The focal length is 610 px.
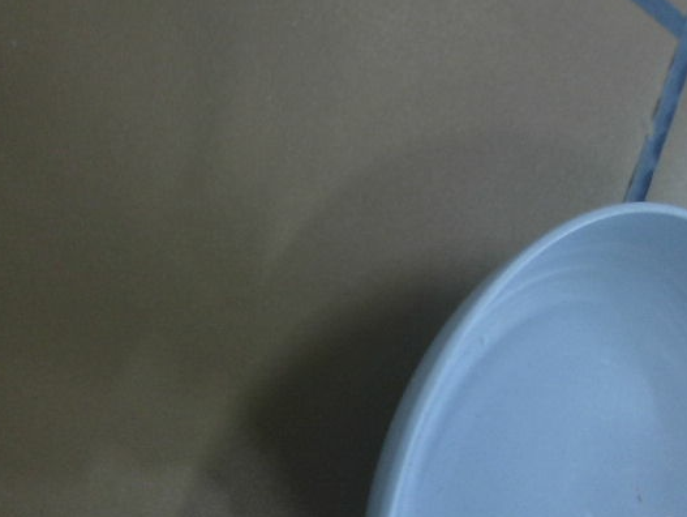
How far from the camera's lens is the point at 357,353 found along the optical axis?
185mm

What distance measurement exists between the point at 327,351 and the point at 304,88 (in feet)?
0.251

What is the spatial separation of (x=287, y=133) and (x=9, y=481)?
4.51 inches

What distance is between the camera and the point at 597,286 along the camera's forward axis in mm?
211

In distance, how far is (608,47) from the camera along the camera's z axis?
0.217 m

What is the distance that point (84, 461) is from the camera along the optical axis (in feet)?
0.505

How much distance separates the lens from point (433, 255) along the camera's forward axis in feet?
0.633

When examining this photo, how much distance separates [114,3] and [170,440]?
114 millimetres

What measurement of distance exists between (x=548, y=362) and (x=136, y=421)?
13.4 centimetres

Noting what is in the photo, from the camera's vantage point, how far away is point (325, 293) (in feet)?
0.585

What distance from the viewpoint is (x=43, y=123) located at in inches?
5.73

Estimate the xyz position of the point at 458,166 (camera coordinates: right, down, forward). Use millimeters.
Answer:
(37, -29, 195)

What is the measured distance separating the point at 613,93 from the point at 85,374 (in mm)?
197

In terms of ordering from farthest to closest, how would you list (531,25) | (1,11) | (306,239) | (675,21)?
(675,21), (531,25), (306,239), (1,11)

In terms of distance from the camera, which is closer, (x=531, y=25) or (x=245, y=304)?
(x=245, y=304)

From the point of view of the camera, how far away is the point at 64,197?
5.84 inches

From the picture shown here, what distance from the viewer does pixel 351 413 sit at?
0.185 metres

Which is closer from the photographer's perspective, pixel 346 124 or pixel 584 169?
pixel 346 124

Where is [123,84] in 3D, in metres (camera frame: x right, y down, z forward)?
(-0.056, -0.044, 0.152)

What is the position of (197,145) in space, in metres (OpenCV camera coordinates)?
(-0.038, -0.030, 0.159)

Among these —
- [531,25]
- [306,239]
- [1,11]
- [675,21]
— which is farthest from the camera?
[675,21]

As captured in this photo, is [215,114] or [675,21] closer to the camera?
[215,114]

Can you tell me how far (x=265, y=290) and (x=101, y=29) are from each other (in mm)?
79
